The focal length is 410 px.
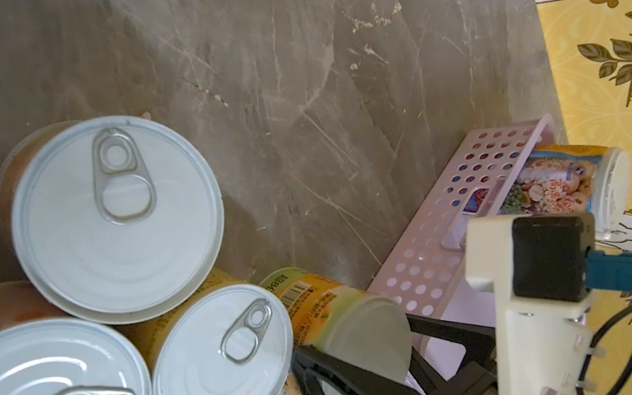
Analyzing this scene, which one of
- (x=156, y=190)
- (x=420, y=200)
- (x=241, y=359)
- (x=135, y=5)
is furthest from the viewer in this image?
(x=420, y=200)

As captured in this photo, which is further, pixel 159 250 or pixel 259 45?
pixel 259 45

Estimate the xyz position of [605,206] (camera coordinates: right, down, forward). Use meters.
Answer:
(0.229, 0.007, 0.311)

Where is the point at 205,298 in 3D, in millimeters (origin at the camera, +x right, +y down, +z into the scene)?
(-49, 43, 184)

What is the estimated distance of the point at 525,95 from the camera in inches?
20.46

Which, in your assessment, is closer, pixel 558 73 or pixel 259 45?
pixel 259 45

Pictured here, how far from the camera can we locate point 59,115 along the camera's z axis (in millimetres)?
201

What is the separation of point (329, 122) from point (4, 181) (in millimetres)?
193

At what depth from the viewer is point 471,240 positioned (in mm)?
171

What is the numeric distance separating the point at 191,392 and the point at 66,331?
0.198 ft

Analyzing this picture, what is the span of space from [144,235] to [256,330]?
72 millimetres

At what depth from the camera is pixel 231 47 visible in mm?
255

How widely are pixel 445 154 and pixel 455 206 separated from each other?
3.30 inches

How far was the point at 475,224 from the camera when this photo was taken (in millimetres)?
171

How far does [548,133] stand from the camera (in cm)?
37.3

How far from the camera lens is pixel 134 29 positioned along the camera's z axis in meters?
0.221

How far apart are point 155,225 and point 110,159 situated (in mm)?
28

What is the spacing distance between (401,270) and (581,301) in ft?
0.625

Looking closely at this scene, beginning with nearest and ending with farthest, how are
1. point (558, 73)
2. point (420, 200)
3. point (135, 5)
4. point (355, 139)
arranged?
1. point (135, 5)
2. point (355, 139)
3. point (420, 200)
4. point (558, 73)

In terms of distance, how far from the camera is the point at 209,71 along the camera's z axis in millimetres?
247

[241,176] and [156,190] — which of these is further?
[241,176]

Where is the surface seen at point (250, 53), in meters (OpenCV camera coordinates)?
(-0.038, -0.079, 0.263)

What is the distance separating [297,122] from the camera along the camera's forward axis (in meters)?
0.289
